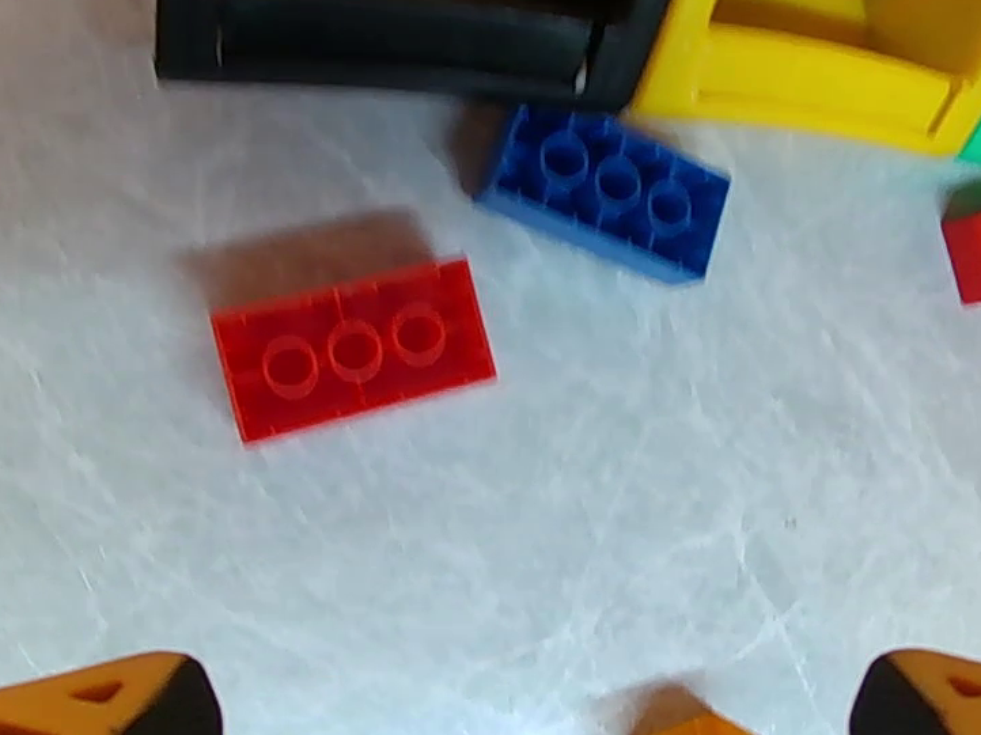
[INFO] pre-approach TCP alignment for the yellow bin near x=889, y=22 (centimetres): 15 right and 2 up
[INFO] the black bin near x=556, y=7 side-to-side offset from the fingertips (centimetres): 2 right
[INFO] fingertip approach offset of the yellow bin near x=889, y=22 (centimetres): 23
[INFO] end effector tip to the blue brick near x=575, y=175 distance (centimetres): 16
[INFO] forward distance from the jaw tips along the approach axis to the black bin near x=556, y=7 (centimetres): 16
[INFO] wrist-cam vertical offset from the gripper's centerline to the black bin near x=556, y=7 (centimetres): 3 up
